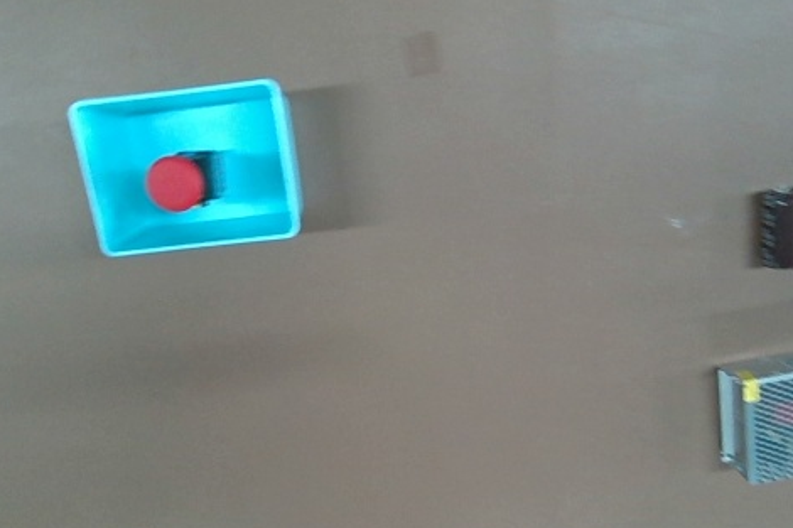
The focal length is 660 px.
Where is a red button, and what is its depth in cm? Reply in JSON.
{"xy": [178, 183], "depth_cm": 44.6}
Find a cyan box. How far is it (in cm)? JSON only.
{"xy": [115, 225], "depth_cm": 48.4}
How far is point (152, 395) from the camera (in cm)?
58.0
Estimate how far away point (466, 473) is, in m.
0.599
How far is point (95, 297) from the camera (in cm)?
55.4
